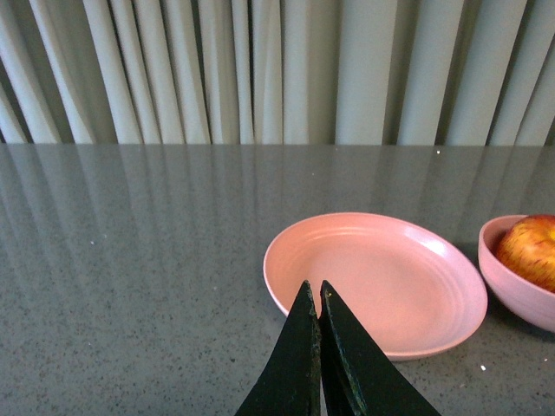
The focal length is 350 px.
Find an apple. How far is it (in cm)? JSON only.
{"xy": [525, 250], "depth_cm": 29.2}
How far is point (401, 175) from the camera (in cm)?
57.4
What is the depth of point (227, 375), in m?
0.247
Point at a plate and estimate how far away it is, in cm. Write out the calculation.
Pixel: (411, 288)
Edge pixels: (276, 237), (479, 325)
Apparent span = sqrt((479 - 276)^2 + (325 - 237)^2) = 221 px
Physical span: about 18.9 cm
Distance from the camera = focal length * physical span / apparent span = 350 * 18.9 / 221 = 29.9 cm
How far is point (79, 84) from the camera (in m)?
0.656
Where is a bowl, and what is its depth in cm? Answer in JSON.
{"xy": [529, 301], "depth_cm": 25.5}
